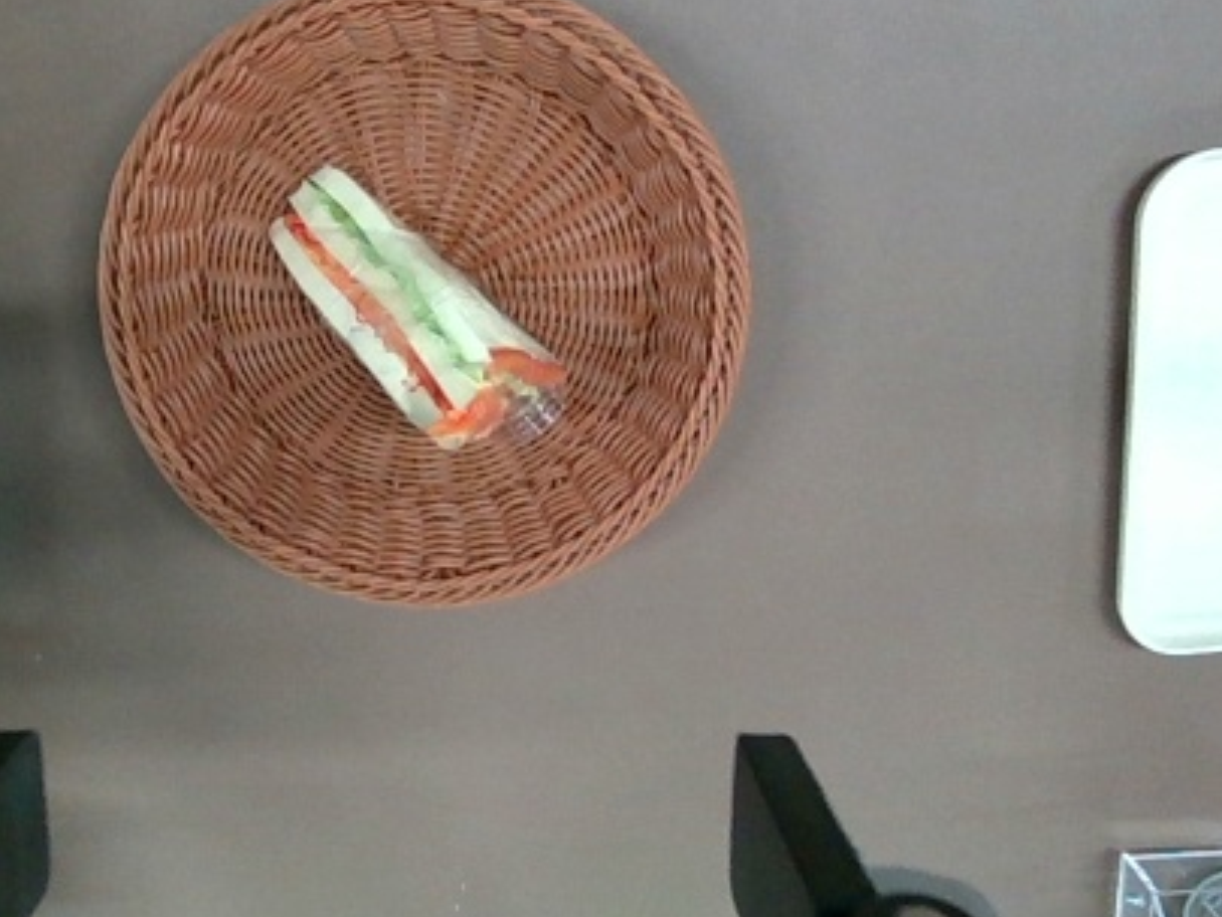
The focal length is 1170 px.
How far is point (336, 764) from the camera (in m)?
0.659
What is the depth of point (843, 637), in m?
0.630
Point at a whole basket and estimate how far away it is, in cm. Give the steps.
Location: (508, 122)
Edge pixels: (101, 286), (746, 286)
Size in the image = 746 - 101 = 645 px
Actual size ~ 29.1 cm
Depth = focal length * actual size / size in the image = 1170 * 29.1 / 645 = 52.8 cm
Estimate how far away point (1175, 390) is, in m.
0.585
